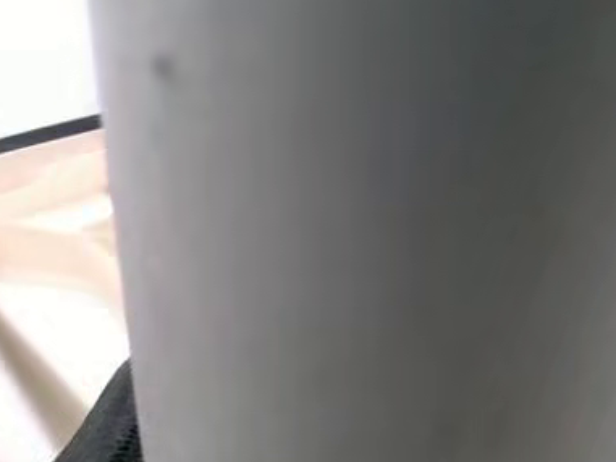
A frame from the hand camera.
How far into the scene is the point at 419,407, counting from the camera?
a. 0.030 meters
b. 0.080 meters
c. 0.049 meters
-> c. 0.049 meters
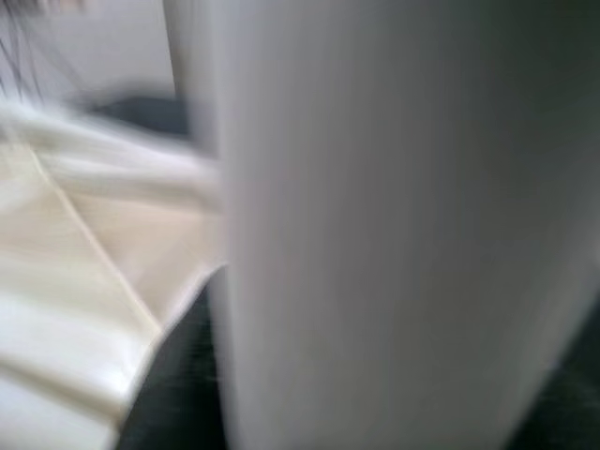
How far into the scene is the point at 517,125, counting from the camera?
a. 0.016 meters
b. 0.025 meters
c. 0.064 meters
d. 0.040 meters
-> d. 0.040 meters
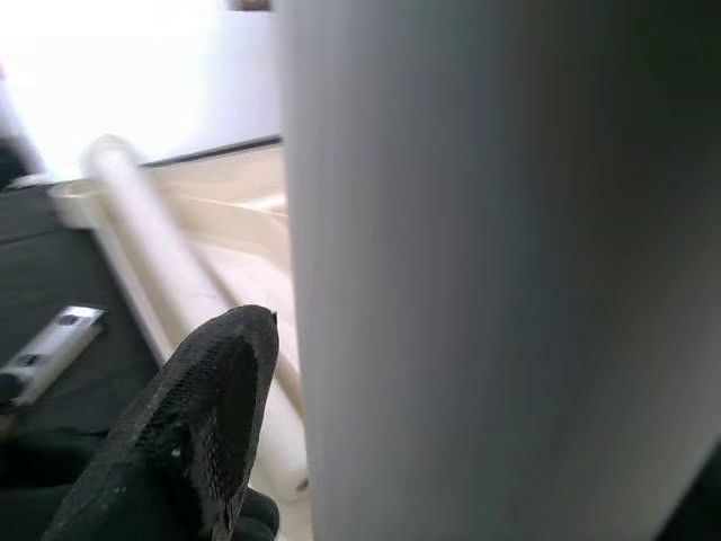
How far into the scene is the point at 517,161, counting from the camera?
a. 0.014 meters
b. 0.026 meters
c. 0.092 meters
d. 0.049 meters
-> d. 0.049 meters
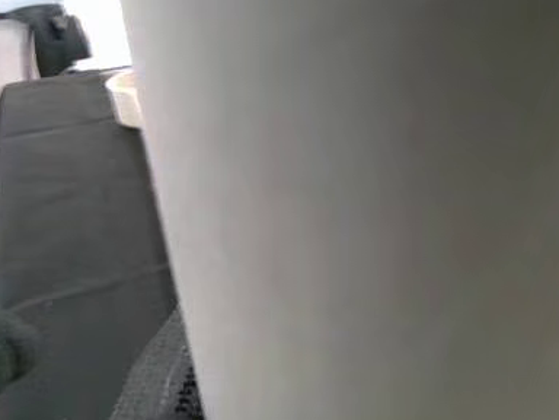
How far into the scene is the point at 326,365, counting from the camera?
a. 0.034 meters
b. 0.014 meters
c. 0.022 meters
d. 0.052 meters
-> d. 0.052 meters
